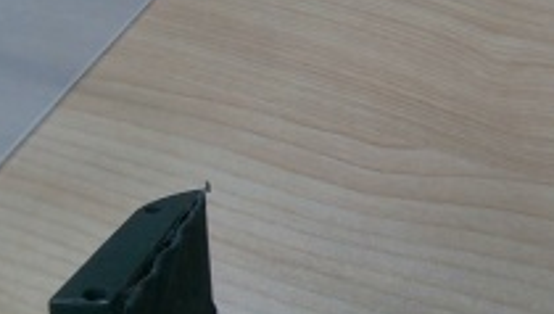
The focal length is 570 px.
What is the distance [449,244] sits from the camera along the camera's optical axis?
0.15 meters

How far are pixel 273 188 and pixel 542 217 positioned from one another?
0.08 metres

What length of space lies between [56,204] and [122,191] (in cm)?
1.9

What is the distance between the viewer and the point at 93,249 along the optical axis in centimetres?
16.7

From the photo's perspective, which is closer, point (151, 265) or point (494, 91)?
point (151, 265)

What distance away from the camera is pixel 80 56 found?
22.0 centimetres

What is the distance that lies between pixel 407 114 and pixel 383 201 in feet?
0.12

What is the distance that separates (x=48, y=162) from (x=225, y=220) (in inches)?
2.47

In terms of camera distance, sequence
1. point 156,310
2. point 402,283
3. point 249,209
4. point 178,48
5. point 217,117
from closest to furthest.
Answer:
point 156,310
point 402,283
point 249,209
point 217,117
point 178,48

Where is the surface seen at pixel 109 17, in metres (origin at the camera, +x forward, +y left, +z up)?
(0.234, 0.064, 0.054)

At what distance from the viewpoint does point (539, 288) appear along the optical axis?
143 millimetres

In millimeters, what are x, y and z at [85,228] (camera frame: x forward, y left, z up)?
(173, 55, -21)

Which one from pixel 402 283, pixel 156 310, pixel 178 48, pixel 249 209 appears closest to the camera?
pixel 156 310

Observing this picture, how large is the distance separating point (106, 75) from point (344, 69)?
84 mm

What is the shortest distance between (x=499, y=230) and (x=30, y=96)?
0.16 meters

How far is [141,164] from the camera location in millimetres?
186

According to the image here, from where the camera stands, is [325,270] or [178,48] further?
[178,48]

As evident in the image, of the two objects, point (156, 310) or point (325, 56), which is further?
point (325, 56)

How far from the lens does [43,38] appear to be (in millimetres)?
229

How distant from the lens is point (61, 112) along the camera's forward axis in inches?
8.00

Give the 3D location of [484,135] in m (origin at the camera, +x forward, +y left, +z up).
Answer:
(0.178, -0.066, 0.007)

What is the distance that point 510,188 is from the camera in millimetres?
164

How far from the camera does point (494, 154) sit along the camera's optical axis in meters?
0.17
